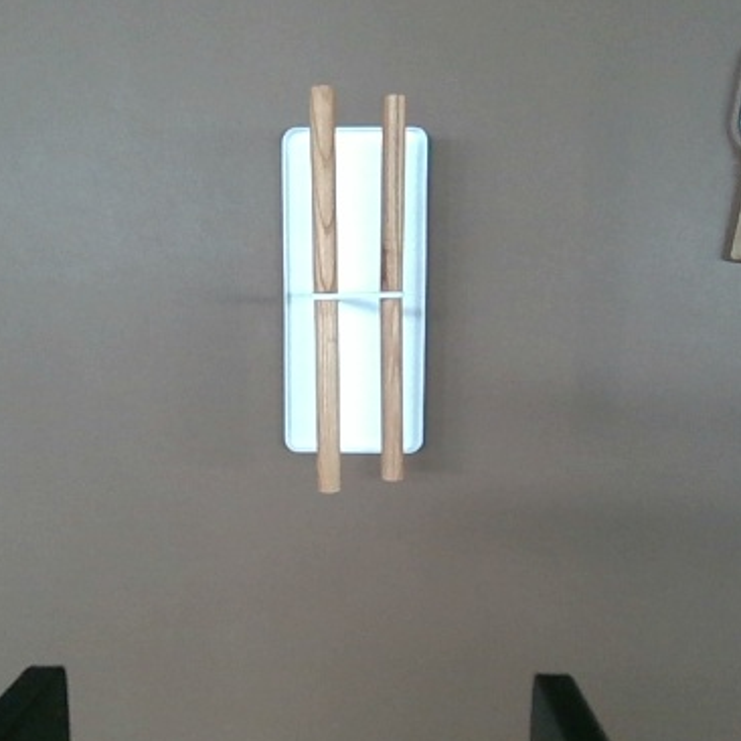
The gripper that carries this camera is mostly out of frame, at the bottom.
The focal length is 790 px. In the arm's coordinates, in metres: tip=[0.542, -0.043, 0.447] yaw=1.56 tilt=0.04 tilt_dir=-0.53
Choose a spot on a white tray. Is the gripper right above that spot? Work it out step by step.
White tray: at (357, 361)
Where the gripper would land: (350, 429)
Error right in the image ≈ 0.006 m
Error up in the image ≈ 0.053 m
Image right, in the arm's axes = (cos(yaw), sin(yaw)) = (cos(1.56), sin(1.56)) = (0.011, 1.000)
Image up, in the arm's axes = (-sin(yaw), cos(yaw)) = (-1.000, 0.011)
Move = error right × image right + error up × image up = 0.006 × (0.011, 1.000) + 0.053 × (-1.000, 0.011) = (-0.053, 0.007) m
New position = tip + move = (0.542, -0.043) + (-0.053, 0.007) = (0.489, -0.036) m
Length of the move = √((-0.053)² + 0.007²) = 0.053 m
Lined up (within 0.02 m)? 0.053 ≥ 0.02, so no
